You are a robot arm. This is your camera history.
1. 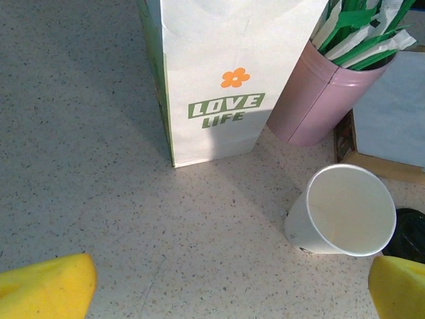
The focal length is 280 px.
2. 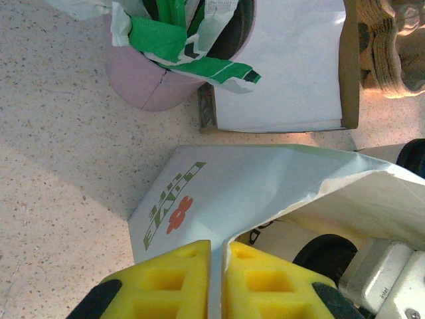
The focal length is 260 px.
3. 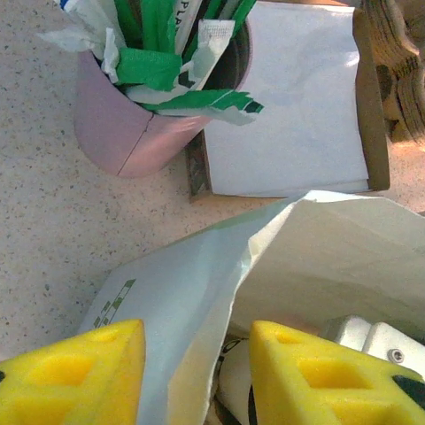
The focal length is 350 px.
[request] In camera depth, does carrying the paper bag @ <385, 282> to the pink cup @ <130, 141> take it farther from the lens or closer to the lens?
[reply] farther
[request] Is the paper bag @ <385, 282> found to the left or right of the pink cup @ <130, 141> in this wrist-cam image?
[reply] right
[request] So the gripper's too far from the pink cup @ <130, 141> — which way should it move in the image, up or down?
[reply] up
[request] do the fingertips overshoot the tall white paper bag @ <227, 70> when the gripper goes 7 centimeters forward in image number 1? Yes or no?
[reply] no
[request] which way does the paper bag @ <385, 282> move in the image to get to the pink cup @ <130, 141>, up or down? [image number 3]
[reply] up
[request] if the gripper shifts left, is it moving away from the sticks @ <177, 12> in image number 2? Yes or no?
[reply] no
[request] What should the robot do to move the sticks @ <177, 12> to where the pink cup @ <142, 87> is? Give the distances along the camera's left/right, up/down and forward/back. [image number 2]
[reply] 3.9 centimeters left, 1.0 centimeters down, 8.9 centimeters forward
